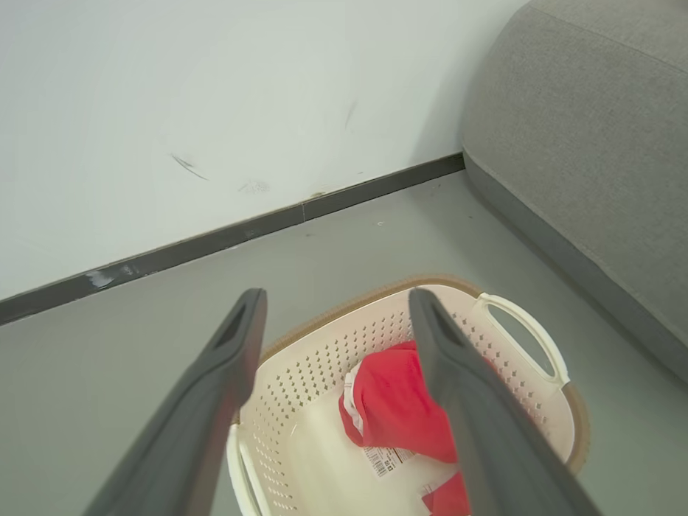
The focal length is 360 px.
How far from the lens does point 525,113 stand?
46.3cm

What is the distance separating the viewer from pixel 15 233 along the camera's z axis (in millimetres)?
463

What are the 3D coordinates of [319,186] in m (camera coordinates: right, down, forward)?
(-0.042, -0.126, 0.631)

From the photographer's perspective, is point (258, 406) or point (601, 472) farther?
point (601, 472)

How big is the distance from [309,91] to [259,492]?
464 millimetres

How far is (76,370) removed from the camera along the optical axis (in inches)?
18.98

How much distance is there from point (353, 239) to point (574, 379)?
0.381m

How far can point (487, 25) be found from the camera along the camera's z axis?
526 millimetres

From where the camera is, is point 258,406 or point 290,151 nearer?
point 258,406

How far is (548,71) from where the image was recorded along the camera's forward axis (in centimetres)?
42.3

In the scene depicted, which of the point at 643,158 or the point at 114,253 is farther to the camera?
the point at 114,253

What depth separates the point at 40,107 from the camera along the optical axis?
1.233 ft

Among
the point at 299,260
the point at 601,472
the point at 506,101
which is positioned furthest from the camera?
the point at 299,260

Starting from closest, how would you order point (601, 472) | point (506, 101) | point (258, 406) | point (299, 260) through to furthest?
point (258, 406)
point (601, 472)
point (506, 101)
point (299, 260)

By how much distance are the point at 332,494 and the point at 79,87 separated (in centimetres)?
51.8

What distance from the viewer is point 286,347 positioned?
34.9 cm

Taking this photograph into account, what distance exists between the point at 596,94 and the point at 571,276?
25.3 centimetres

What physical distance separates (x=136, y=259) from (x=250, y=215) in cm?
19.3

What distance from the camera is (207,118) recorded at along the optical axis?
46.3 centimetres

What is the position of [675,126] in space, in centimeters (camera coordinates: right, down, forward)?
(31.5, -12.5, 32.6)

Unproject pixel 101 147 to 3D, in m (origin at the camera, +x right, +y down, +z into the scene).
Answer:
(-0.298, -0.136, 0.434)

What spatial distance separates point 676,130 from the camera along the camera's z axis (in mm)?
325

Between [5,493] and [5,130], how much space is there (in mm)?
406
